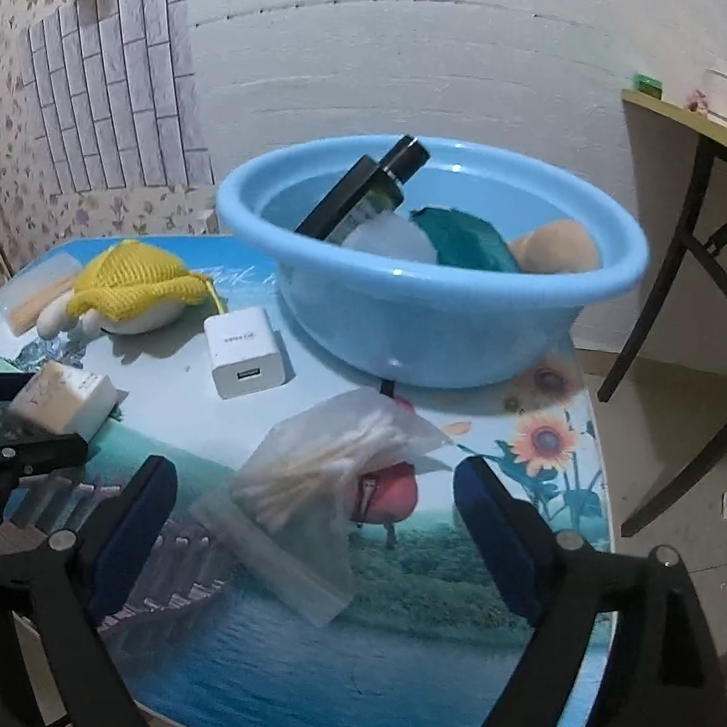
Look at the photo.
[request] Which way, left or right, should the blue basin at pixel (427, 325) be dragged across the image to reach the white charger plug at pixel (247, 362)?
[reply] left
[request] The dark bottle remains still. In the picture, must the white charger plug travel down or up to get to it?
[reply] up
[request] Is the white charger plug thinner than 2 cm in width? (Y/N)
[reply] N.
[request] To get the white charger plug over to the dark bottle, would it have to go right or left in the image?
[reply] right
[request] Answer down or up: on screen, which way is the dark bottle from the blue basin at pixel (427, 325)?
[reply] up
